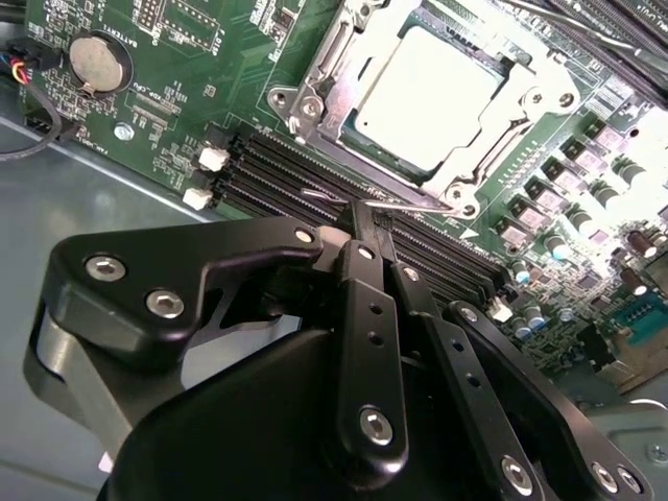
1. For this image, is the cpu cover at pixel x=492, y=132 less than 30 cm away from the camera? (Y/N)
Y
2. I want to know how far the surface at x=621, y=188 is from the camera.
17.1 cm
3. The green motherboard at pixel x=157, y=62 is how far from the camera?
15.8 cm
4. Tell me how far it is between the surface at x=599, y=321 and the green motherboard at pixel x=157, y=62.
24.2 cm
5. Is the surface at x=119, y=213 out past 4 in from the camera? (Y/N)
Y
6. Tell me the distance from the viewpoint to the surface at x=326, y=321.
10.0 cm
